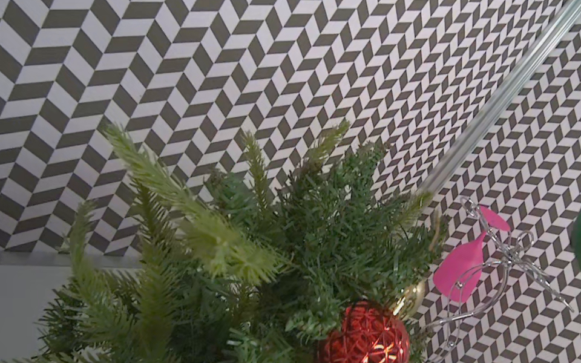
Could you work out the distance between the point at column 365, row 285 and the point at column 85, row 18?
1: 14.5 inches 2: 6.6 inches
1

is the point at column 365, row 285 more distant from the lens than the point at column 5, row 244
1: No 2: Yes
1

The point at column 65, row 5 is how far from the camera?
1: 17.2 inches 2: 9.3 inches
1

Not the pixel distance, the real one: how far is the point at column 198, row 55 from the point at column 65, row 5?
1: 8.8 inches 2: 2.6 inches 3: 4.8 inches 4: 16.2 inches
3

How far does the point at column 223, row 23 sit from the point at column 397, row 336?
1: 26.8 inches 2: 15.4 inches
2

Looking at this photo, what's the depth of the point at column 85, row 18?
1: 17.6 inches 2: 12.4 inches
1

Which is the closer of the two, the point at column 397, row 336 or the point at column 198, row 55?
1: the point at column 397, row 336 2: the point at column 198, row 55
1

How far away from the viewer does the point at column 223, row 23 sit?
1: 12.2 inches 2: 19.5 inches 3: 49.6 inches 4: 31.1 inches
2

